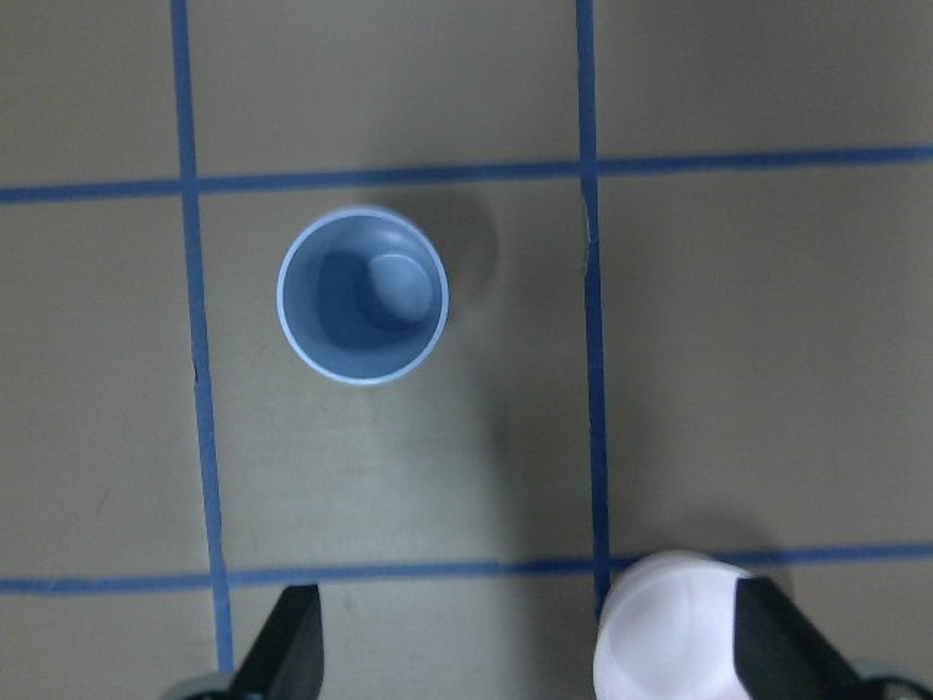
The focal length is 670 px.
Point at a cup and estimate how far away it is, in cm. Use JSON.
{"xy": [360, 296], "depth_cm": 38.4}
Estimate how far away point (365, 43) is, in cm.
38.3
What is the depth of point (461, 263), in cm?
39.1
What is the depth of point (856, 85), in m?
0.377
